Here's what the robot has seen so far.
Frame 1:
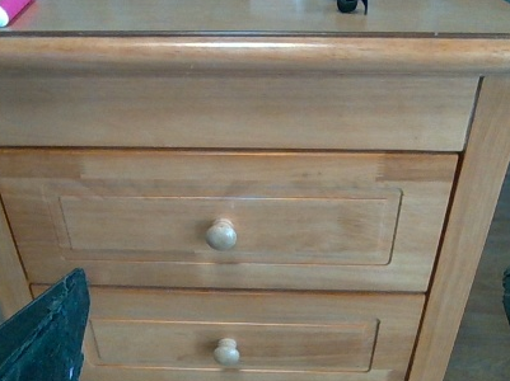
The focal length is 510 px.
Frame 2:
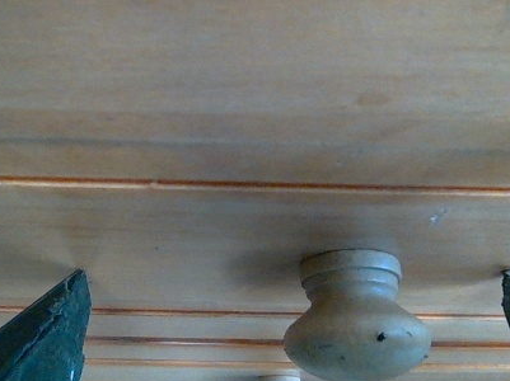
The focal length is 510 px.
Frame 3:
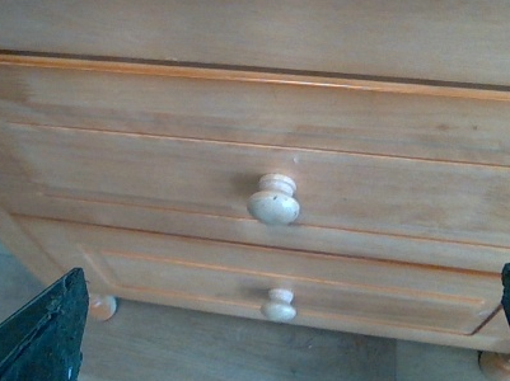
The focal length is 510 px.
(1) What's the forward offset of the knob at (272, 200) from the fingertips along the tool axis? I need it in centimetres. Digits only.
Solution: 11.7
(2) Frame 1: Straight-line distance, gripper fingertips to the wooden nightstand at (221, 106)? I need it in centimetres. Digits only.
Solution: 27.8
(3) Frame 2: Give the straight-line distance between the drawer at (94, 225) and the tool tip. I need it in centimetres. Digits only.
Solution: 4.0
